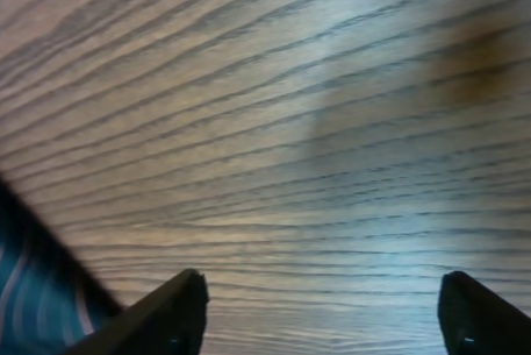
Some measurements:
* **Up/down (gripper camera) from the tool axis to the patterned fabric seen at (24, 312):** Down
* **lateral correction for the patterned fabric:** Left: 179 mm
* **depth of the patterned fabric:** 224 mm
